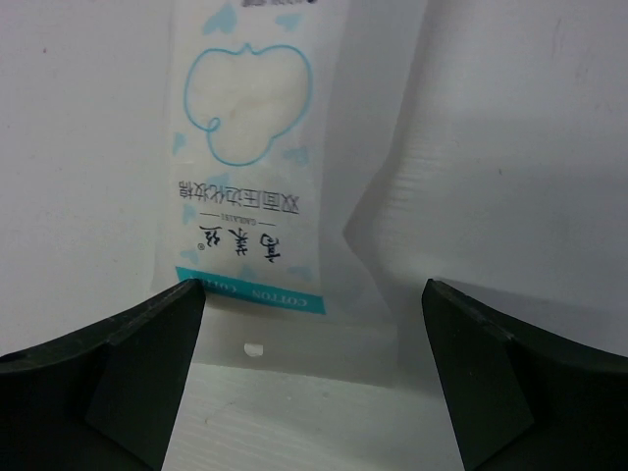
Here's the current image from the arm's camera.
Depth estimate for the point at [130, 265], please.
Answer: around 7.4 inches
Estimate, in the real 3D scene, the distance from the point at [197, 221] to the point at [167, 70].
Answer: around 3.4 inches
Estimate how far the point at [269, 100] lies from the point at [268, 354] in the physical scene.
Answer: around 3.7 inches
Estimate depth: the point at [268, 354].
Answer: around 5.9 inches
